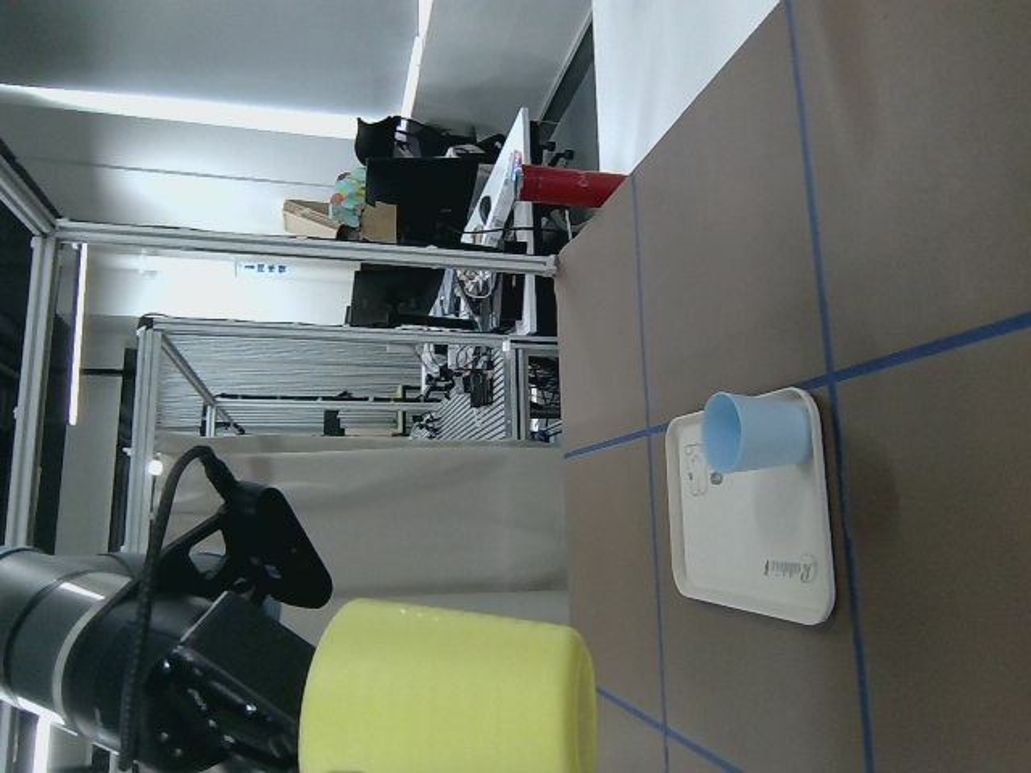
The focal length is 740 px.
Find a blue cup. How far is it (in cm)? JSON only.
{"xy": [749, 434], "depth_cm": 67.6}
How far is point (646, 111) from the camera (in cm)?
133.5
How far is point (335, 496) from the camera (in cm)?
186.4
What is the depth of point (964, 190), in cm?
53.9
